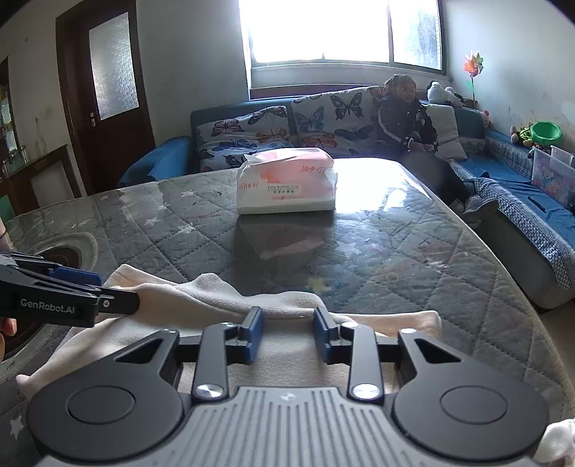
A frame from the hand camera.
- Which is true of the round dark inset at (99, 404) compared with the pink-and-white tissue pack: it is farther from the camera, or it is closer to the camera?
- Closer.
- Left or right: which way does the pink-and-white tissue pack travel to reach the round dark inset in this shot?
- Left.
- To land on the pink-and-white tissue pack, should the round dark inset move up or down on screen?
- Up.
